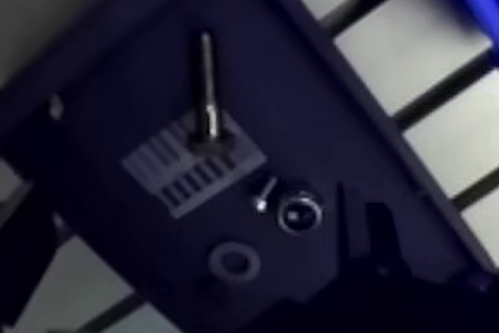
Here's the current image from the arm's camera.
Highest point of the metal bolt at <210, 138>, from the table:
0.023 meters
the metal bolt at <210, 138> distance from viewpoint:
0.247 meters
